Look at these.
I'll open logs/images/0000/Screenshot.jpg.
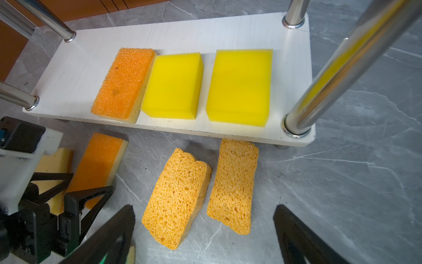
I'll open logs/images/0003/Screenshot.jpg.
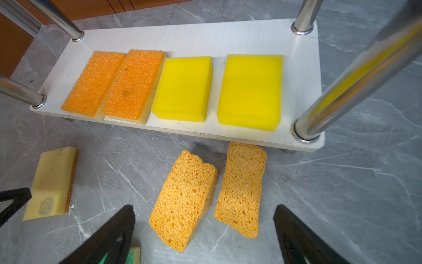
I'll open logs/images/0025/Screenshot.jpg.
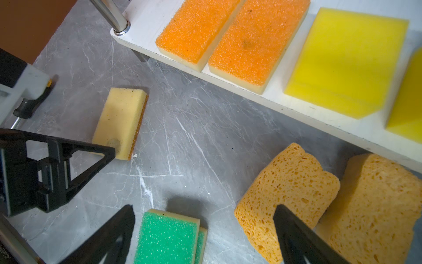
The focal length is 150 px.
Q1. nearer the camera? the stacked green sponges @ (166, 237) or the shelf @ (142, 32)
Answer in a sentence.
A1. That would be the stacked green sponges.

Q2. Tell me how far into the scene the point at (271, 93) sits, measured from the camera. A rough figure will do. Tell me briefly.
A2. Roughly 16 centimetres.

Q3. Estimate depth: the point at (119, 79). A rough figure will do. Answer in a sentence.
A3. It's 30 centimetres away.

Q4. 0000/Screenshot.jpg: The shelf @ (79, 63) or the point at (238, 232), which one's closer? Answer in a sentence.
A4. The point at (238, 232) is the nearer one.

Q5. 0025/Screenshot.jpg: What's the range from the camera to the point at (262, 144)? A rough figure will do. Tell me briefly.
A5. Roughly 21 centimetres from the viewpoint.

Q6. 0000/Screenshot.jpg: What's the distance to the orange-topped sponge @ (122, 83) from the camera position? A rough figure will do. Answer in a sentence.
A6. The orange-topped sponge @ (122, 83) sits about 23 centimetres away.

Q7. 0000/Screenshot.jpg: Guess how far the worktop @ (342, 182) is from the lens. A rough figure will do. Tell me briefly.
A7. 20 centimetres from the camera.

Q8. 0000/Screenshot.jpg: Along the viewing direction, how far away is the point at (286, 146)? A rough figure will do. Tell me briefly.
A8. Around 22 centimetres.

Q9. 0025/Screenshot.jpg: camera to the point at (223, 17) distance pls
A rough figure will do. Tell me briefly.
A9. About 18 centimetres.

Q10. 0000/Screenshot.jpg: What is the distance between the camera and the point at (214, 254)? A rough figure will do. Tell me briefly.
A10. 20 centimetres or so.

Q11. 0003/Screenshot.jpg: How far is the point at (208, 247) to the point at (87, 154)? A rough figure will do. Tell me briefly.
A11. Looks like 28 centimetres.

